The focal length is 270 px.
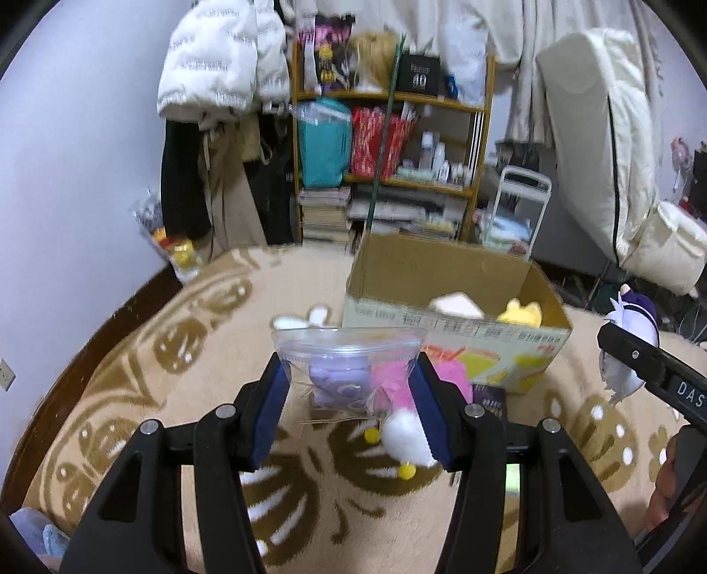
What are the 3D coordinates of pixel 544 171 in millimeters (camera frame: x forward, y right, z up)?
(957, 916, 548)

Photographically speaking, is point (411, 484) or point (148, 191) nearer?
point (411, 484)

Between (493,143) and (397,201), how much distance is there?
518mm

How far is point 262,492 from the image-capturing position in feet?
0.619

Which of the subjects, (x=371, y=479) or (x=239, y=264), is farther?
(x=239, y=264)

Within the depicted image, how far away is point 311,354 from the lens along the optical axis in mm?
101

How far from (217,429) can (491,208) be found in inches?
41.92

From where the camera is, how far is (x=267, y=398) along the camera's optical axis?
0.265 ft

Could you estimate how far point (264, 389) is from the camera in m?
0.084

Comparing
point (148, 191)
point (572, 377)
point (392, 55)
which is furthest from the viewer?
point (148, 191)

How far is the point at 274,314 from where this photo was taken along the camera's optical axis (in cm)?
37.7

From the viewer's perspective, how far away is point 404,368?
10.7 centimetres

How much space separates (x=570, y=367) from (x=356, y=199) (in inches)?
37.34

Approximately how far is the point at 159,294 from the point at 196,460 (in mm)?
1307

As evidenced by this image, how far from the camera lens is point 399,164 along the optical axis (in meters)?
1.034

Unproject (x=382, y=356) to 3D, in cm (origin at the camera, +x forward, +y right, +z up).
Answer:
(10.3, 1.2, -2.6)

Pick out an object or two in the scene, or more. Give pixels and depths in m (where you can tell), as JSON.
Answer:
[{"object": "rug", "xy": [145, 398], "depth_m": 0.260}, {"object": "yellow plush", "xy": [522, 311], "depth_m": 0.283}, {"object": "cardboard box", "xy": [446, 327], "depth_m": 0.232}, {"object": "clear plastic bag", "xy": [346, 369]}]

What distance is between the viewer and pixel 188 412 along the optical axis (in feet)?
0.801
